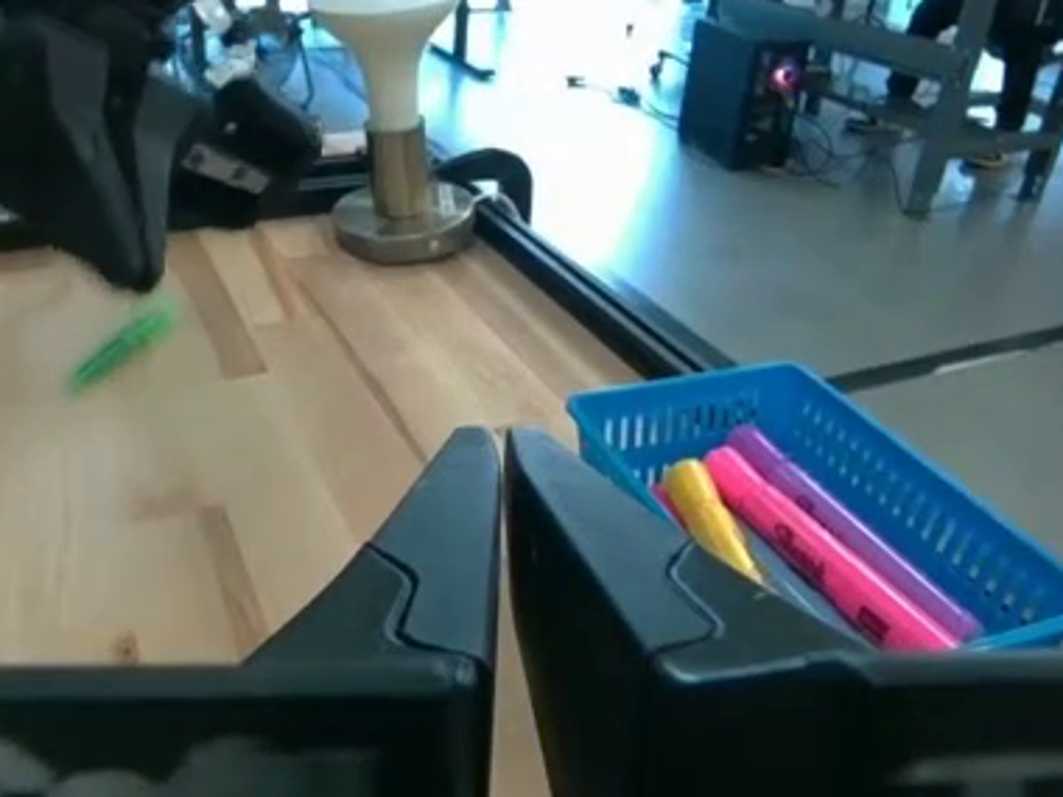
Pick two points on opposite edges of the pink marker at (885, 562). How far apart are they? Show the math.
Actual span ≈ 10.3 cm
Opposite edges: (734, 431), (970, 636)
Span in pixels = sqrt((970 - 734)^2 + (636 - 431)^2) = 313 px
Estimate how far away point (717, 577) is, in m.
0.070
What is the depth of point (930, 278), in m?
2.549
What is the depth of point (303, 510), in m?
0.380
